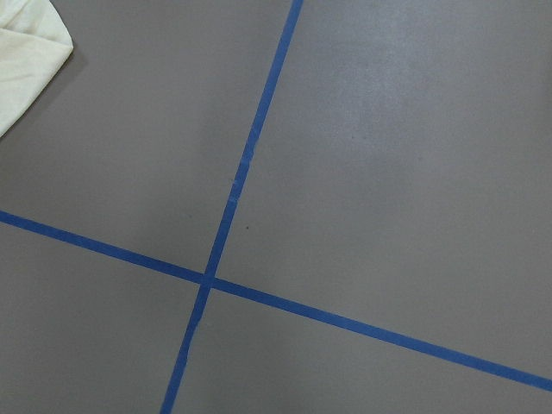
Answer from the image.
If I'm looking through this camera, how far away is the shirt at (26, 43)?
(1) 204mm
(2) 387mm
(2)
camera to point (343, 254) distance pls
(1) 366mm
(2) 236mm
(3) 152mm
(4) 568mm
(1)
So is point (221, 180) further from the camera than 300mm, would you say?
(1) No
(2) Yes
(2)
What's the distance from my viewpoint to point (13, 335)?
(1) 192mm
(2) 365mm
(2)
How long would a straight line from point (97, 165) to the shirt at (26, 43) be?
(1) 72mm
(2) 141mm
(2)
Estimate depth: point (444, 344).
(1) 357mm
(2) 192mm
(1)
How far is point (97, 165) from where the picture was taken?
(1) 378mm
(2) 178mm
(1)
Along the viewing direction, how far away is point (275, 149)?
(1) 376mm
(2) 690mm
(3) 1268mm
(1)
